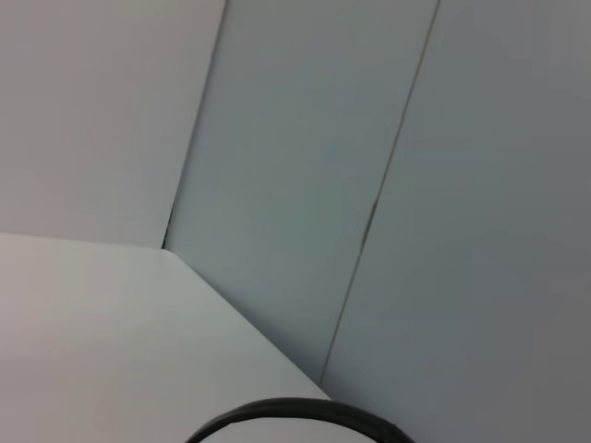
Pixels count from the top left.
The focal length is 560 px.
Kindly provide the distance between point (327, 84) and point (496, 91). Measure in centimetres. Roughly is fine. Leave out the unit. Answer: 22
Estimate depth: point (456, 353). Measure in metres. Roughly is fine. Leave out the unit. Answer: 0.50
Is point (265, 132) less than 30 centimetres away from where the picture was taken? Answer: No
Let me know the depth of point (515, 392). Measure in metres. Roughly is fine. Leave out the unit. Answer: 0.46
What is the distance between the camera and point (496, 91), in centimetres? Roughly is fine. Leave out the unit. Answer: 49
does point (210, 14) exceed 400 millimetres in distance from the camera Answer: Yes
